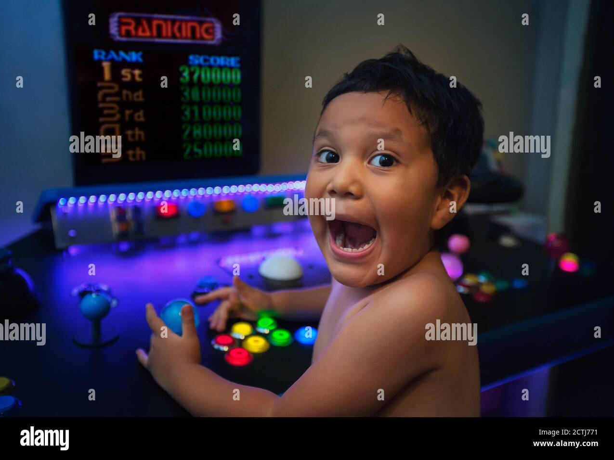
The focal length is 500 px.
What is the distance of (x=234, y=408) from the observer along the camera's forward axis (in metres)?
0.60

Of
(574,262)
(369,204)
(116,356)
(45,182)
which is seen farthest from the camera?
(45,182)

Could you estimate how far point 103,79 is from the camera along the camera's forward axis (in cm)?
114

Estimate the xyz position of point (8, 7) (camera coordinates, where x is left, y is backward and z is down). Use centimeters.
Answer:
(71, -120, -53)

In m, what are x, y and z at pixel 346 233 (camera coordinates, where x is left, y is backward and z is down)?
(-0.05, -0.63, 0.00)

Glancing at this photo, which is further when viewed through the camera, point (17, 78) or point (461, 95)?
point (17, 78)

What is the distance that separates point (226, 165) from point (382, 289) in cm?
80

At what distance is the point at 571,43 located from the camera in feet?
5.55

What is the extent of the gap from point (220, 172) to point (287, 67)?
0.40 meters

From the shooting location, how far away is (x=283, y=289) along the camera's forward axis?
0.95 meters

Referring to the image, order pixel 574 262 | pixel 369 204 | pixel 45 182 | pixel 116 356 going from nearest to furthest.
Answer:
pixel 369 204 → pixel 116 356 → pixel 574 262 → pixel 45 182

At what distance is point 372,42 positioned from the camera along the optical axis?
1248mm

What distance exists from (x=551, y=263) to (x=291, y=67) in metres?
0.88

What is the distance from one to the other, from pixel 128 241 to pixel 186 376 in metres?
0.67

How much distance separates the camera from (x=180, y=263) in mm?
1089

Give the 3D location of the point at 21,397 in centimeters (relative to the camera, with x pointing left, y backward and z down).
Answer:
(35, -62, 21)

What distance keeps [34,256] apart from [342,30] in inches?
37.4

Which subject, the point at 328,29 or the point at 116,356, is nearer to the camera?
the point at 116,356

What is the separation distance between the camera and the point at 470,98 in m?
0.62

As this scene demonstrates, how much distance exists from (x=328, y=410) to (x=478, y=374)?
23cm

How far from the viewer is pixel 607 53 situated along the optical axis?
5.31 ft

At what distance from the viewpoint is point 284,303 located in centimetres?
85
